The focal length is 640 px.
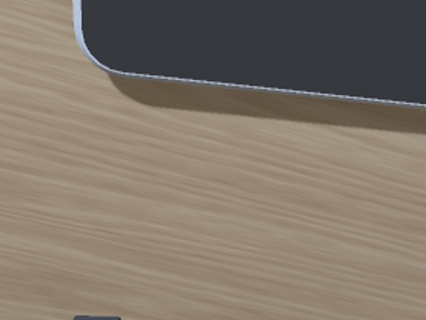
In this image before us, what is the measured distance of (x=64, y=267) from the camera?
0.171 metres

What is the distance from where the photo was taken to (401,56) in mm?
124

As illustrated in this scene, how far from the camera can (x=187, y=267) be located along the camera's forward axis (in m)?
0.167

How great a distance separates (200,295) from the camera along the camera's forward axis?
0.172 meters
